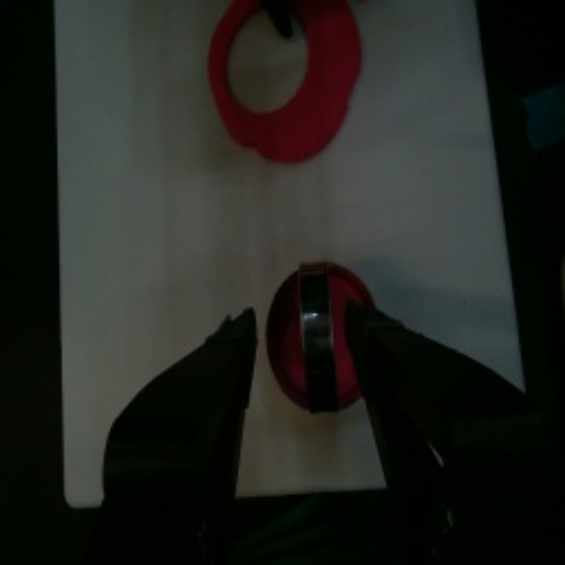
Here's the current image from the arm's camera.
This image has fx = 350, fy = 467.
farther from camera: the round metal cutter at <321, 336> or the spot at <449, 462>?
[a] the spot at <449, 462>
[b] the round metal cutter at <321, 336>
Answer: [b] the round metal cutter at <321, 336>
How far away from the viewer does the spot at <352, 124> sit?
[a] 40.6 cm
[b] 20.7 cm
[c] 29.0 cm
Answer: [b] 20.7 cm
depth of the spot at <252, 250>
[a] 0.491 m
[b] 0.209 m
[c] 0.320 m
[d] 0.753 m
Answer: [b] 0.209 m
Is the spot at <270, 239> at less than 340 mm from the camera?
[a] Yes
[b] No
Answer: [a] Yes
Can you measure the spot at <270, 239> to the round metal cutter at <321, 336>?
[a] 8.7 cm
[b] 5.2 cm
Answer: [a] 8.7 cm
